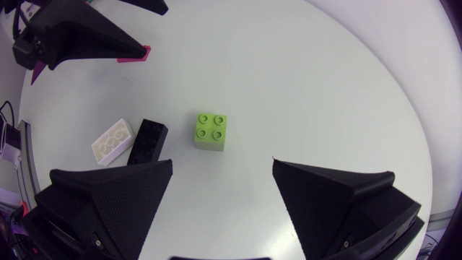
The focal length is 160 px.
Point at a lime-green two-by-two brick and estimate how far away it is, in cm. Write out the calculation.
Position in the image: (211, 133)
Edge pixels: (195, 129), (225, 133)
Size in pixels = sqrt((225 - 195)^2 + (133 - 129)^2) = 30 px
True size ≈ 3.1 cm
Depth = focal length * true size / size in pixels = 160 * 3.1 / 30 = 16.5 cm
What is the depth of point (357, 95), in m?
0.244
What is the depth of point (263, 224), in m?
0.166
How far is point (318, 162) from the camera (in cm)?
19.6
